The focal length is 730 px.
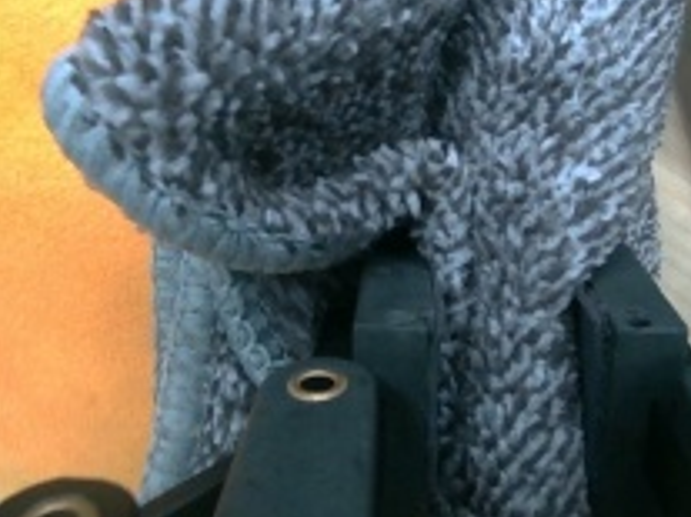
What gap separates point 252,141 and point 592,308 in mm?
41

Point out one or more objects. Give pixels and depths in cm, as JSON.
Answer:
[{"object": "grey towel", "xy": [452, 38], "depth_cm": 8.9}]

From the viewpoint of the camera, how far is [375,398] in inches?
2.75

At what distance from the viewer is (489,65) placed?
8.6 centimetres

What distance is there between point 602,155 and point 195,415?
60 mm

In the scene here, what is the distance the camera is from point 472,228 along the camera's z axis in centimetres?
8.6

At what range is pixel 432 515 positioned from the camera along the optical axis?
0.082m

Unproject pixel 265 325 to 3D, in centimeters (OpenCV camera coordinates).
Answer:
(-0.9, 0.8, 9.1)

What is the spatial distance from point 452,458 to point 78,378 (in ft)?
0.195

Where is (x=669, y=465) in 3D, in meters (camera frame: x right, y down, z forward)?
(0.032, 0.021, 0.070)

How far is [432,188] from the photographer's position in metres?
0.087

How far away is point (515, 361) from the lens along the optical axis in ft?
0.265

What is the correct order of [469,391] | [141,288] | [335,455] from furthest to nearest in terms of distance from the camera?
1. [141,288]
2. [469,391]
3. [335,455]

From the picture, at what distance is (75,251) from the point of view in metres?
0.128

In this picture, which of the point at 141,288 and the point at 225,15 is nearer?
the point at 225,15

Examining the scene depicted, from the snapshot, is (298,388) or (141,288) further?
(141,288)

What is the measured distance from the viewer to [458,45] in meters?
0.088

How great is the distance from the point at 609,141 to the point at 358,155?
0.099ft
